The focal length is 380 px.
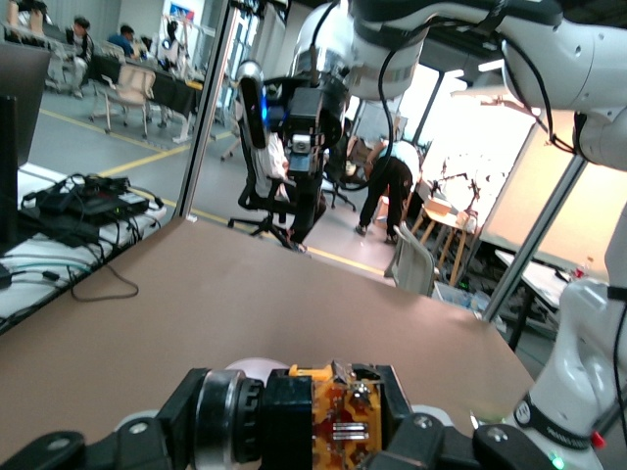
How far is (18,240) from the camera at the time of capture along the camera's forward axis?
896 millimetres

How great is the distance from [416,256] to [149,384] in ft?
4.128

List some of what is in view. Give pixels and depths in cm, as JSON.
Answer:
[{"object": "switch", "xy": [328, 424], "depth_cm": 13.1}]

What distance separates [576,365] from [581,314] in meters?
0.088

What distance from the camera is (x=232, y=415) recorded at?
13.3cm

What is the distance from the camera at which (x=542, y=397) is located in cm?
68.0

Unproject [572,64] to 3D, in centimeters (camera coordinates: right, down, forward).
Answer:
(30.8, -21.2, 45.4)

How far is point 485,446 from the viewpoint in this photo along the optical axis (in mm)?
98

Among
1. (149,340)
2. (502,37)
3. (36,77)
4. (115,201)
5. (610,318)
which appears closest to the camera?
(502,37)

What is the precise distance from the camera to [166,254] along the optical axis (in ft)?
3.512

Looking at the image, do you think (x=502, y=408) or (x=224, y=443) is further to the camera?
(x=502, y=408)

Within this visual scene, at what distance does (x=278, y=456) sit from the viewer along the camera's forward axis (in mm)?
129

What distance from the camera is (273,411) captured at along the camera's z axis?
5.17 inches

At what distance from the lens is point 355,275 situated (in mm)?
1385

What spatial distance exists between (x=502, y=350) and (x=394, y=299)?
0.375 metres

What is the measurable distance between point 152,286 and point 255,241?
504mm

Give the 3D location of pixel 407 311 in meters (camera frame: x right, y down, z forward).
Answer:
(0.297, 0.238, 1.249)

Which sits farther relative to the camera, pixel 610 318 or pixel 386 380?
pixel 610 318
